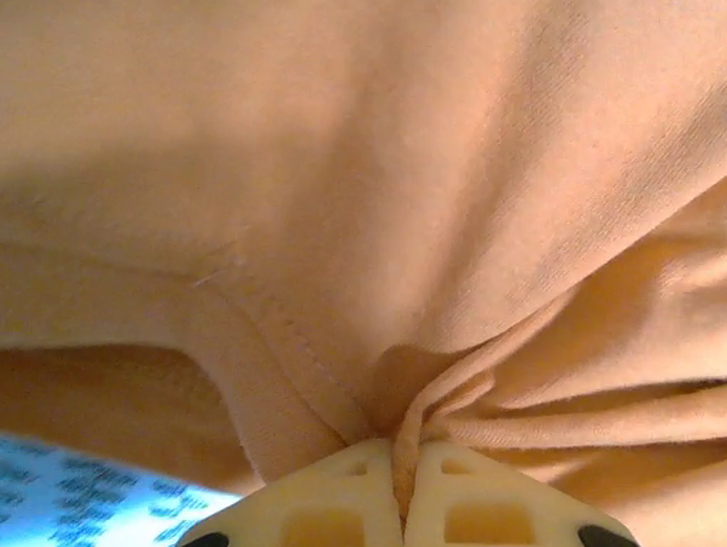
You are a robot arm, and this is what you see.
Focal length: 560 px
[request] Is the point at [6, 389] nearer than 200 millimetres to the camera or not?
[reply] Yes.
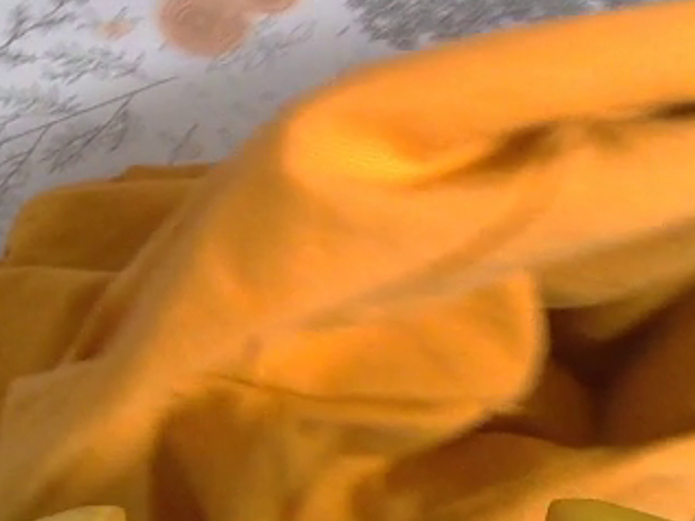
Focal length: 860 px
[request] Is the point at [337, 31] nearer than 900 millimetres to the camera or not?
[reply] Yes.
